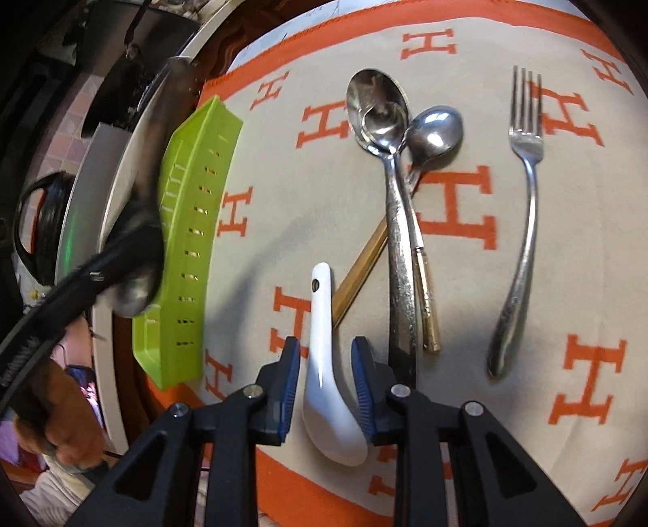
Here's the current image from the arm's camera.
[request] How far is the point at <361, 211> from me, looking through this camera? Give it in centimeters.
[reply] 13.4 cm, roughly.
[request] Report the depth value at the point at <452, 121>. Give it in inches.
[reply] 3.8 in, roughly.
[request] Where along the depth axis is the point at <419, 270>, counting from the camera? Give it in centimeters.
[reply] It's about 10.9 cm away.
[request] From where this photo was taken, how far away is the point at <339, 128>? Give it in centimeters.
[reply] I'd say 15.0 cm.
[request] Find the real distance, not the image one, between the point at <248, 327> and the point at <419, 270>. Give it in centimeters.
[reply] It's about 12.7 cm.
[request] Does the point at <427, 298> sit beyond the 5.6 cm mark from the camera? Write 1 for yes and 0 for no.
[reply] 1
